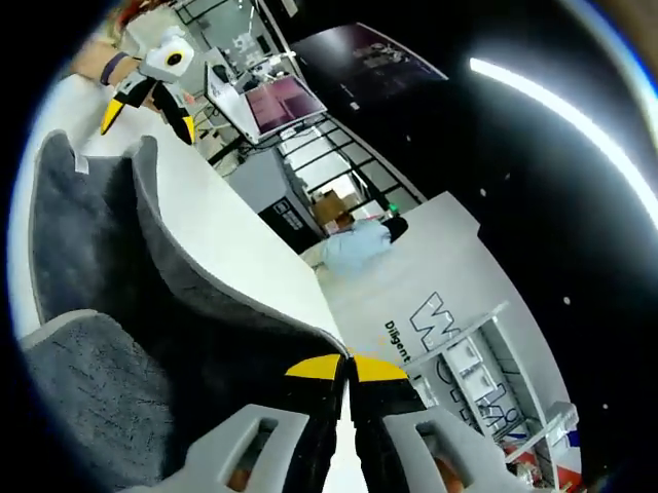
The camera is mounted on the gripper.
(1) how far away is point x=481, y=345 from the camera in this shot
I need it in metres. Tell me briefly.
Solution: Roughly 1.97 meters from the viewpoint.
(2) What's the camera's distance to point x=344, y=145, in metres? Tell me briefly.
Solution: Maybe 4.82 meters.
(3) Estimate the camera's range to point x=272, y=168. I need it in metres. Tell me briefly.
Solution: The depth is 2.14 meters.
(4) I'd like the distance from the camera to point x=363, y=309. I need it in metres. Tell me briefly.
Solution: Approximately 2.62 meters.
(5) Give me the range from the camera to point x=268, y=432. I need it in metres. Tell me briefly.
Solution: Around 0.05 meters.
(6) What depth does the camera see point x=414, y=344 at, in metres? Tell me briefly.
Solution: It's 2.28 meters away.
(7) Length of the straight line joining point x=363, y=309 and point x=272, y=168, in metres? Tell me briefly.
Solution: 1.95 meters or so.
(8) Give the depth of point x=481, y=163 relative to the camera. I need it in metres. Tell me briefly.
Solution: That's 2.00 meters.
